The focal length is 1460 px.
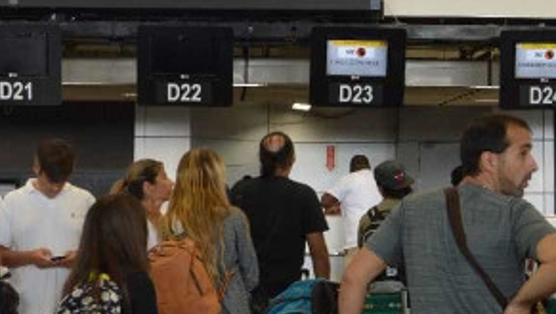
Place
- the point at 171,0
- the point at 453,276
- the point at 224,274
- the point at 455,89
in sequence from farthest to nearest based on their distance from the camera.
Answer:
the point at 455,89 → the point at 171,0 → the point at 224,274 → the point at 453,276

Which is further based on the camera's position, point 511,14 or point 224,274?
point 511,14

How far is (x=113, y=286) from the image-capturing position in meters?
4.20

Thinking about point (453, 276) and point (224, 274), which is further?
point (224, 274)

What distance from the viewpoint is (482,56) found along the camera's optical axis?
42.0ft

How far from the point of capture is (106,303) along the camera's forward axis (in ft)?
13.7

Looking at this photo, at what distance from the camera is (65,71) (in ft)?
41.8

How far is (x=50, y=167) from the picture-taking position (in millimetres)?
6259

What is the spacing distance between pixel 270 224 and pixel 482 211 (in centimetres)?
299

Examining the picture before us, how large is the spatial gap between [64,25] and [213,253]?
4.69m

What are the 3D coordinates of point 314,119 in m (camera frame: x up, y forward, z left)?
(0.42, 16.27, -0.41)

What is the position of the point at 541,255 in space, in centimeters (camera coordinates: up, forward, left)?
(-25, 367, -66)

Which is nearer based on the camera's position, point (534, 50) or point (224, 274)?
point (224, 274)

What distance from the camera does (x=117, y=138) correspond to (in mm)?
15439

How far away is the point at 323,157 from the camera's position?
53.2 feet

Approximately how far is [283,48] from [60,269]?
691cm

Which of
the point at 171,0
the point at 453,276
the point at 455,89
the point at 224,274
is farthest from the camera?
the point at 455,89

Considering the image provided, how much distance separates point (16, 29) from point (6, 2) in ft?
0.80

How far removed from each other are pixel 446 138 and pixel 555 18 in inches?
234

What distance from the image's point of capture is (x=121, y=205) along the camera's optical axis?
13.9 ft

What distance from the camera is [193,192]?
5915mm

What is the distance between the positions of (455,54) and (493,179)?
9823mm

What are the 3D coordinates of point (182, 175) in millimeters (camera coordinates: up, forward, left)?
(-74, 5984, 391)
